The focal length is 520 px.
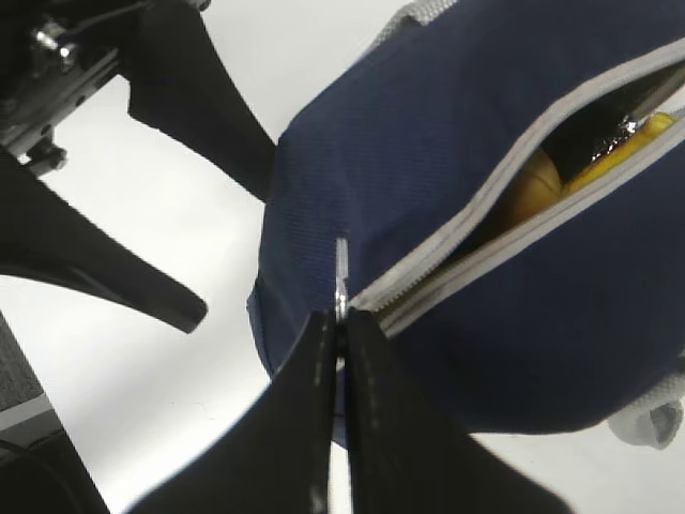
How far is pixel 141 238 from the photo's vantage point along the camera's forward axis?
1.342 feet

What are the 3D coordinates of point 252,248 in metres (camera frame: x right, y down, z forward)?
(-0.071, 0.009, 0.400)

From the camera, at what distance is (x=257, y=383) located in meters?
0.371

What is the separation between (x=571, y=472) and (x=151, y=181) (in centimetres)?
36.7

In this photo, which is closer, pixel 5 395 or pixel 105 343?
pixel 105 343

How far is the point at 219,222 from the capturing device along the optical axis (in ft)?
1.341

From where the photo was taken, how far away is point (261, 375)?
37.2cm

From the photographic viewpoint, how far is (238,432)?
0.241 feet

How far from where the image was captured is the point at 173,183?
1.383 feet

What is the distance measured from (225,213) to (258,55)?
14.7cm

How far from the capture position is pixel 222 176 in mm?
421

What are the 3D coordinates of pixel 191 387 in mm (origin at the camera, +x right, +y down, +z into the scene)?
(-109, 106, 373)

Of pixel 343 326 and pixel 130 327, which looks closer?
pixel 343 326

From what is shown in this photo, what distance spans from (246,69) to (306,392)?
41.3 cm

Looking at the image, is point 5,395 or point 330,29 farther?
point 5,395

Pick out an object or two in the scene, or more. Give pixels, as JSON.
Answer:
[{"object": "bread", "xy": [531, 183]}, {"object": "banana", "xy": [623, 149]}]

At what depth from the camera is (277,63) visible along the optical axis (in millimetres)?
452
